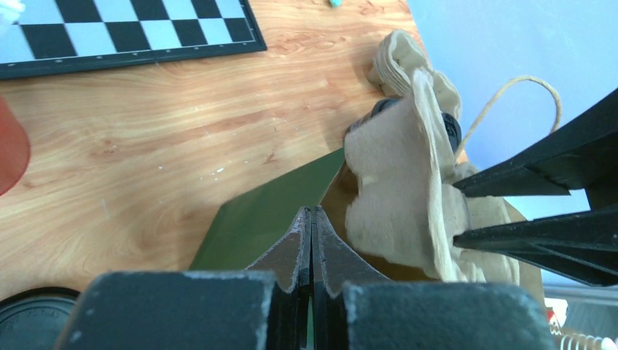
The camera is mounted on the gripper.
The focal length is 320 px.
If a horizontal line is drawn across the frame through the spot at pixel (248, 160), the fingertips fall below it.
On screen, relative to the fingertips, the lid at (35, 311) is lower.
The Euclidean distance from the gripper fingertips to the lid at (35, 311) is 247 mm.
